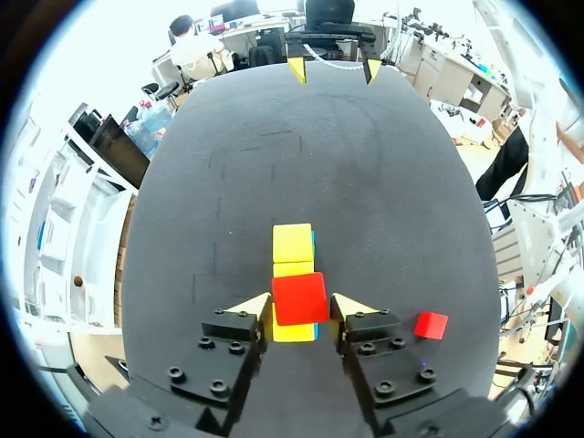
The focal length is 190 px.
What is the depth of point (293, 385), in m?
0.173
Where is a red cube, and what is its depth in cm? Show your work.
Location: (300, 297)
Edges: (274, 303), (326, 296)
Size in the image = √((326 − 274)² + (303 − 296)²) = 52 px
True size ≈ 3.0 cm
Distance from the camera = focal length × true size / size in the image = 190 × 3.0 / 52 = 11.0 cm
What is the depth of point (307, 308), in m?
0.103
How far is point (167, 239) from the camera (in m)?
0.252
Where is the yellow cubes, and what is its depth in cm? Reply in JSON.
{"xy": [292, 243], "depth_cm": 14.8}
